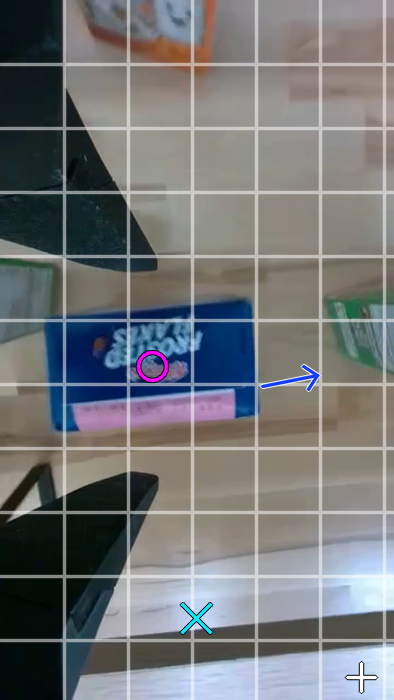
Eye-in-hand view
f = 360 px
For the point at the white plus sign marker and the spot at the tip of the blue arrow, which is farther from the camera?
the spot at the tip of the blue arrow
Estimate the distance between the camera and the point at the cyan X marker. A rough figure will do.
28 centimetres
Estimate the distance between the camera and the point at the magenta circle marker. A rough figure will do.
12 centimetres
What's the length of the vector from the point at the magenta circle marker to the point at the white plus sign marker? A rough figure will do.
12 centimetres
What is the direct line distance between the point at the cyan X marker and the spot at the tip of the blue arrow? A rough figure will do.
21 centimetres
